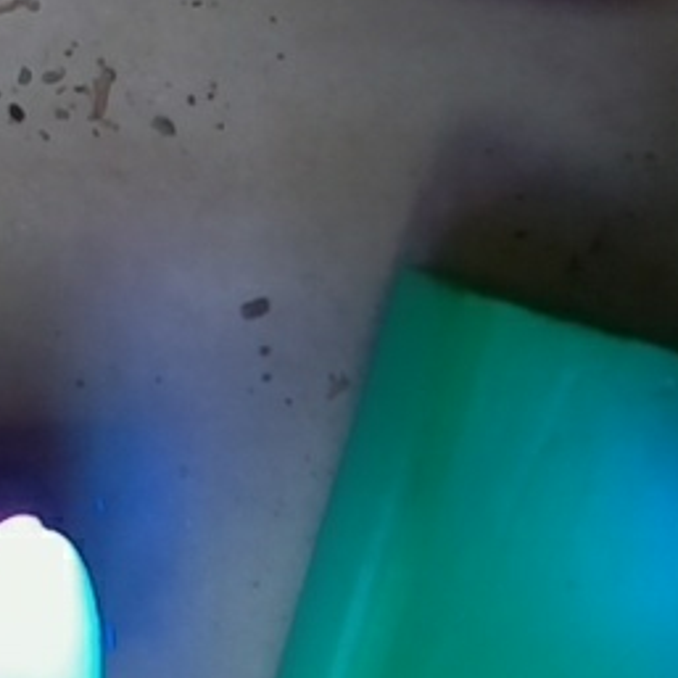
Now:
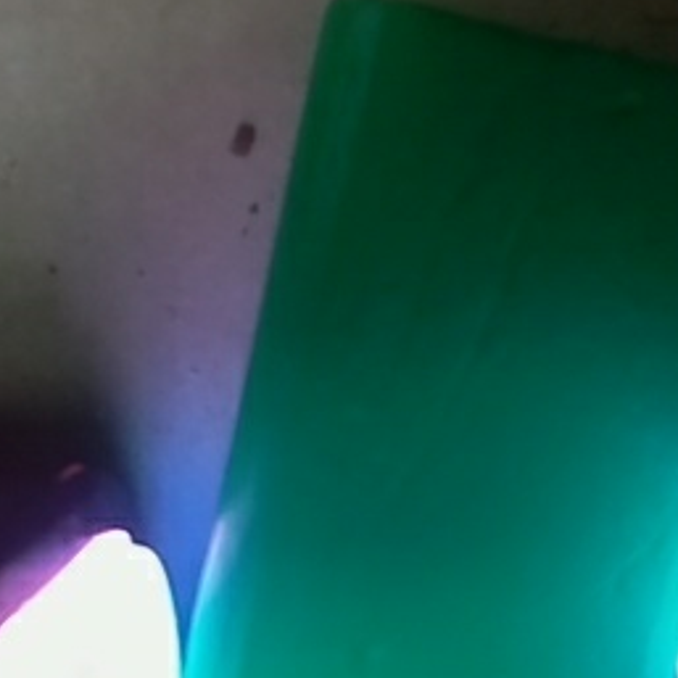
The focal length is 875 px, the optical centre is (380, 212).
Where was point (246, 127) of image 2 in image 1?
[260, 313]
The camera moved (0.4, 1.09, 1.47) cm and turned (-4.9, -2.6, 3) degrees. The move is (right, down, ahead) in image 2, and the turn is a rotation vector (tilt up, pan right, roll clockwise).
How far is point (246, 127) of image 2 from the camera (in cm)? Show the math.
Match in image 1: (260, 313)
Lens distortion: small
With the camera's turn undone = (260, 313) rotated by (4.9, 2.6, -3) degrees = (304, 242)
Parallax in y = 242 - 127 = 115 px
Pixels from centre = 242 - 212 = 30 px
Depth = (focal length * move down - pixels from centre * move ahead) / parallax = (875 * 1.09 - 30 * 1.47) / 115 = (953.75 - 44.1) / 115 = 909.65 / 115 = 7.9 cm
